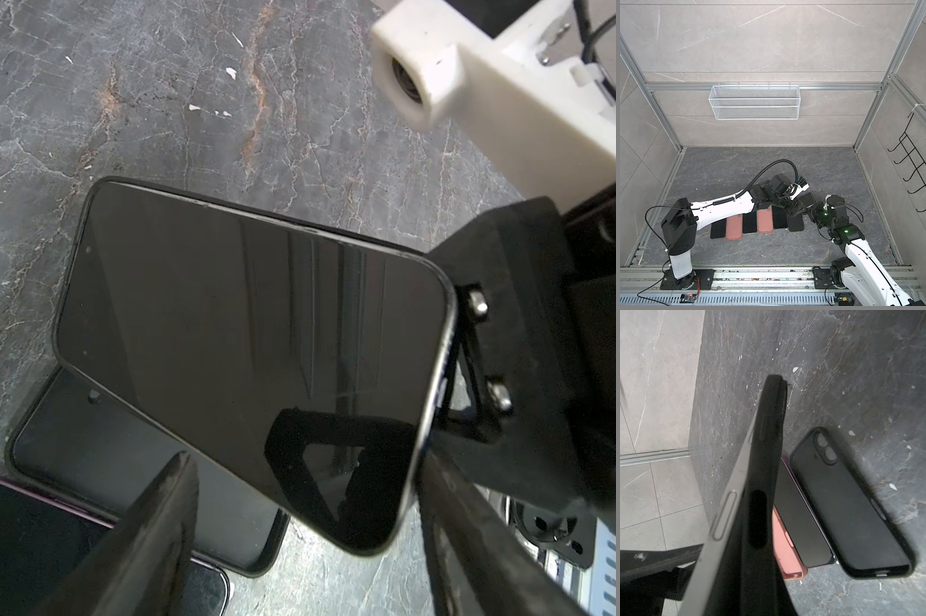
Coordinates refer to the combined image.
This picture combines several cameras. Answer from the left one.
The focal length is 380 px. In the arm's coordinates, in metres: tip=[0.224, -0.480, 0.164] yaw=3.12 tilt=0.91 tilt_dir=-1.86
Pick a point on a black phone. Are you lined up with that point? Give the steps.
Black phone: pixel (236, 335)
Spot straight below the gripper: (291, 474)
Error right in the image ≈ -0.017 m
Error up in the image ≈ 0.036 m
Image right, in the arm's axes = (cos(yaw), sin(yaw)) = (cos(3.12), sin(3.12)) = (-1.000, 0.022)
Image up, in the arm's axes = (-sin(yaw), cos(yaw)) = (-0.022, -1.000)
Move = error right × image right + error up × image up = -0.017 × (-1.000, 0.022) + 0.036 × (-0.022, -1.000) = (0.016, -0.036) m
Goal = tip + move = (0.224, -0.480) + (0.016, -0.036) = (0.240, -0.516) m
Length of the move = √(0.016² + (-0.036)²) = 0.039 m
Lined up (within 0.02 m)? 0.039 ≥ 0.02, so no
